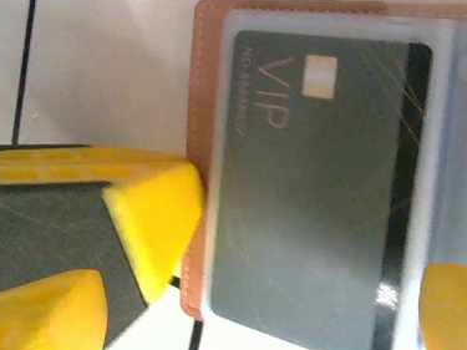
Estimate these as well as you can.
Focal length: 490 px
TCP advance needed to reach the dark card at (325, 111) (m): 0.05
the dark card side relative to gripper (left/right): right
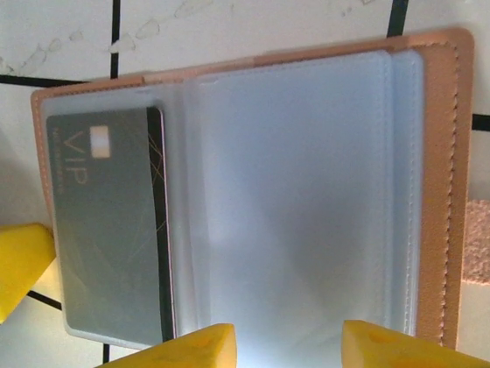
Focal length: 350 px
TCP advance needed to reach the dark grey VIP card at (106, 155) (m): 0.05
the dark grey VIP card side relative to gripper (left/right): left
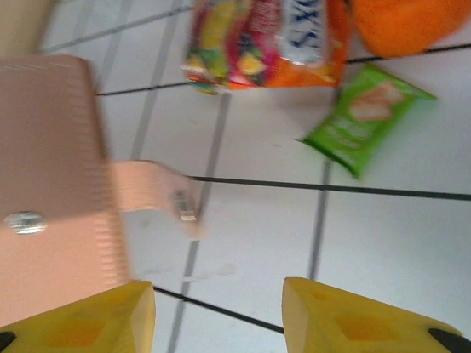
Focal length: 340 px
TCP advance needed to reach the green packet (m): 0.15
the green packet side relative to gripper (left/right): right
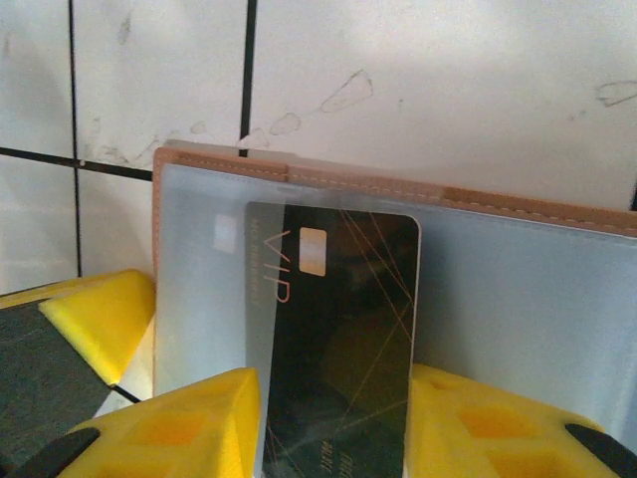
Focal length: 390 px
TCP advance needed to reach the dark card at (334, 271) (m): 0.01
